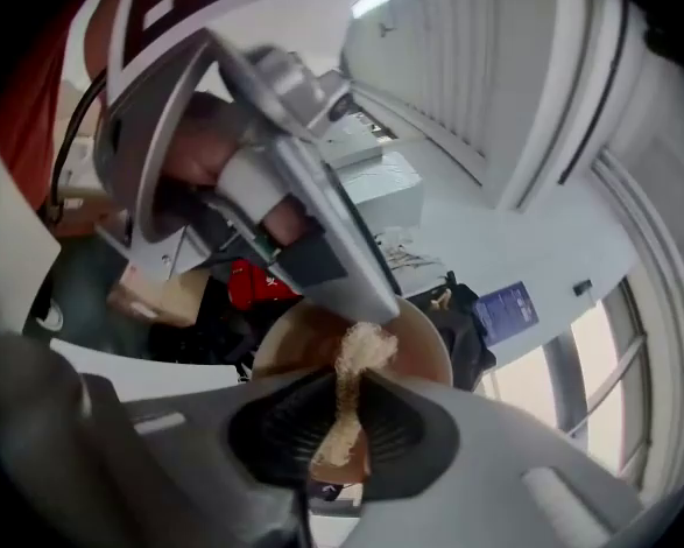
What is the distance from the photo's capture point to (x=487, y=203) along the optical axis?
117.2cm

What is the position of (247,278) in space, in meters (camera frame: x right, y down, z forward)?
(-0.450, 0.017, 0.784)

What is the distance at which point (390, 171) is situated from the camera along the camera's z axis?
1050mm

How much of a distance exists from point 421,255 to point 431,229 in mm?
535

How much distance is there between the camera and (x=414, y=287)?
74.4cm

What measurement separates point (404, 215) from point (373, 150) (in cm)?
53.4

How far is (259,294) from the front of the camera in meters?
0.803

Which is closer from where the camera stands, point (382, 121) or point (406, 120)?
point (406, 120)

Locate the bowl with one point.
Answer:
(300, 339)

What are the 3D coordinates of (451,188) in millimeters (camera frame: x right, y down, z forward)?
(970, -777, 1322)

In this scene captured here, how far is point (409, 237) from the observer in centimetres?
86.6

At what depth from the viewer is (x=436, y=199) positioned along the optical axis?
130.6cm

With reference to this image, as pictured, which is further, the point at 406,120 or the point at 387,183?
the point at 406,120

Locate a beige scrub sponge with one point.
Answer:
(366, 349)

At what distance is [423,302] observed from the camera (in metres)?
0.669

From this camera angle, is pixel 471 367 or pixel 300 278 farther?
pixel 471 367

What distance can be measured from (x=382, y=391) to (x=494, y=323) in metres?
1.198

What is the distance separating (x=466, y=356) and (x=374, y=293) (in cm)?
64.8

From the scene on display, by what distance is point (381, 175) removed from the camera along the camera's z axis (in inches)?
41.66
